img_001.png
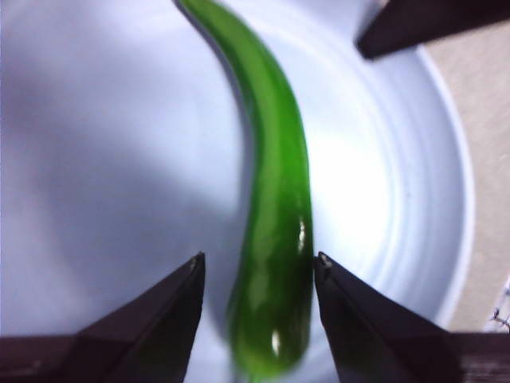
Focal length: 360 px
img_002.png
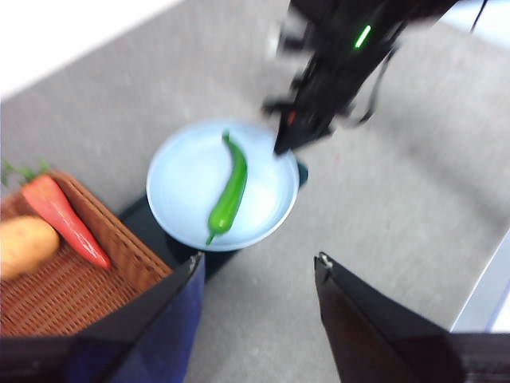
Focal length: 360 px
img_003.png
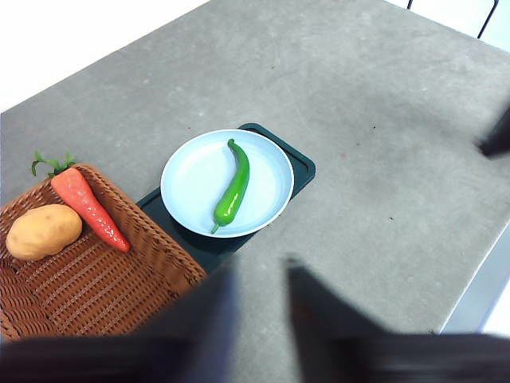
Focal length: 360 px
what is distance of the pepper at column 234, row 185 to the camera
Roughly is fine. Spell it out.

Five hundred thirty-nine millimetres.

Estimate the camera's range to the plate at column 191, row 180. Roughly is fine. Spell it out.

Five hundred seventy-two millimetres.

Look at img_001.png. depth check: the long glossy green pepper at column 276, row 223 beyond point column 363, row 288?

Yes.

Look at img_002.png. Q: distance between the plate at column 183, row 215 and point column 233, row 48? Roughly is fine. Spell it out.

Four hundred one millimetres.

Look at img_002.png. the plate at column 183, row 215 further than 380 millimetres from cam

Yes.

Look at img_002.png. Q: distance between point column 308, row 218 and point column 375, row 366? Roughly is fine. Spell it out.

Four hundred thirty millimetres.

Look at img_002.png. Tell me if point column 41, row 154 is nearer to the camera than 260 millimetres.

No.

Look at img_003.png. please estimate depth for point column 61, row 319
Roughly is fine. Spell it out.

Four hundred forty-two millimetres.

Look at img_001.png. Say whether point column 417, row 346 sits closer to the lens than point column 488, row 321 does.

Yes.

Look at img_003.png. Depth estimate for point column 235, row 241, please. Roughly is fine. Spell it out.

Five hundred twelve millimetres.

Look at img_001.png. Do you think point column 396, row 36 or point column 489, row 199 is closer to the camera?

Point column 396, row 36.

